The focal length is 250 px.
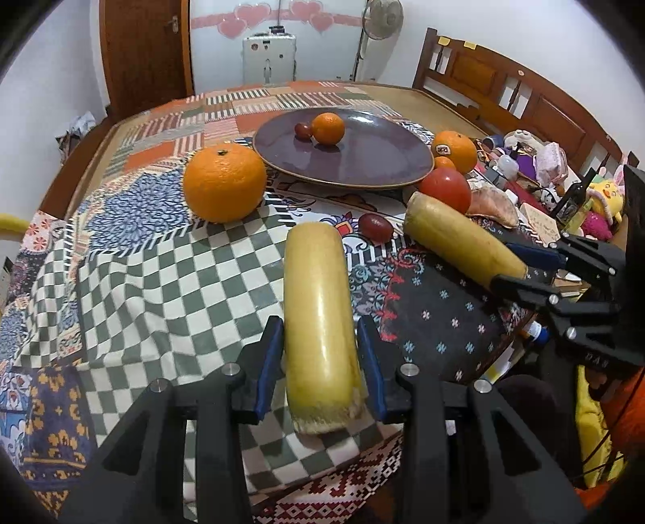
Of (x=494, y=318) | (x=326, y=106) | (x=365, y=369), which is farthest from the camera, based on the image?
(x=326, y=106)

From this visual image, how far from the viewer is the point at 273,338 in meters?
0.100

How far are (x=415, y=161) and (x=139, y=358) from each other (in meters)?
0.301

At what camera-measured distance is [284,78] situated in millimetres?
1377

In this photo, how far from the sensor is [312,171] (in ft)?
0.710

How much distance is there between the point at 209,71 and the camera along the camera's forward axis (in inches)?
53.78

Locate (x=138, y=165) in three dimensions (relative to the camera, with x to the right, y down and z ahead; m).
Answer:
(-0.550, -0.282, 0.545)

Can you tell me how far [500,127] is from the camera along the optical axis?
0.954 meters

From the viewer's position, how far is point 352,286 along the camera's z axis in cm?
15.9

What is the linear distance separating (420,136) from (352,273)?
0.294m

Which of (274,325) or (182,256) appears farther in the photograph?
(182,256)

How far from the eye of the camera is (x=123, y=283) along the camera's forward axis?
13.0cm

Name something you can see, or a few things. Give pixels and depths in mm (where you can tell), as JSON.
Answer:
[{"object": "purple plate", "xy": [363, 157], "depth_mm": 248}, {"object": "large orange", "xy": [223, 187], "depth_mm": 152}, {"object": "wooden headboard", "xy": [524, 92]}, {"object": "red grape", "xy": [302, 129], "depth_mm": 255}]

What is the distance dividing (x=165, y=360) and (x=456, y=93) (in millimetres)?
1746

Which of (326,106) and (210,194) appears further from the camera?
(326,106)

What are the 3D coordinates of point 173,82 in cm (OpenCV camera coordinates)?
(-147.9, -175.2, 163.3)

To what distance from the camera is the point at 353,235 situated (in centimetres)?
18.9

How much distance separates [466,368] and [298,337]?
111mm
